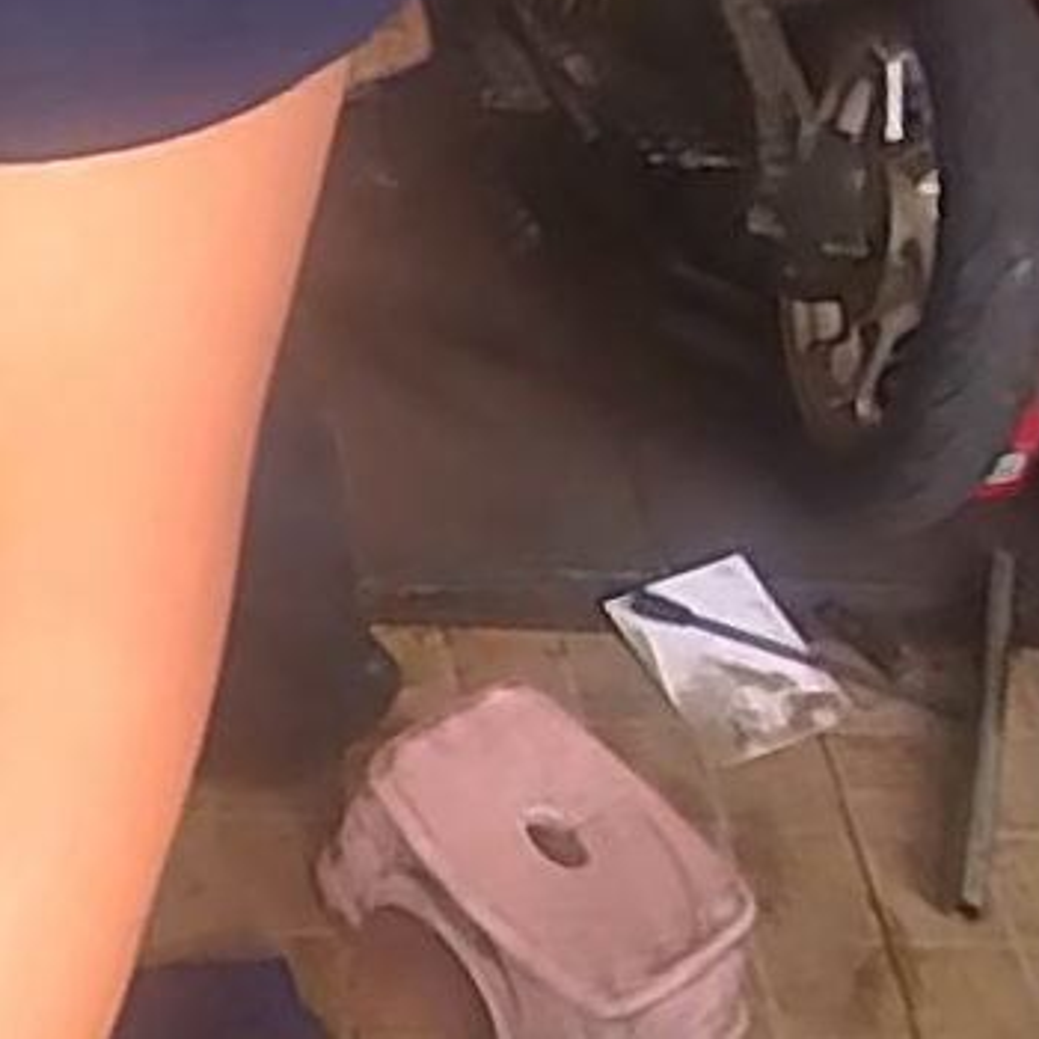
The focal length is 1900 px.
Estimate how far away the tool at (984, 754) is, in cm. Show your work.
Edge pixels: (1006, 549), (970, 917)
Actual size across the line of sight ≈ 30.1 cm
Size in the image = √((1006 - 970)² + (917 - 549)²) = 370 px
Distance from the camera = focal length × actual size / size in the image = 1900 × 30.1 / 370 = 154.6 cm
